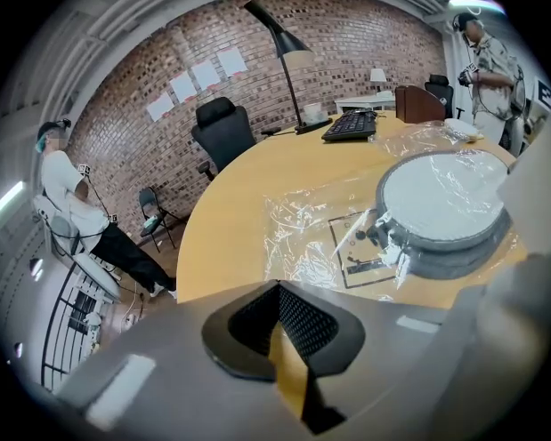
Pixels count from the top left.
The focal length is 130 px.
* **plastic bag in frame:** yes
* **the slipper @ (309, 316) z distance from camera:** not in the image
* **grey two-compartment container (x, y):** no grey two-compartment container visible
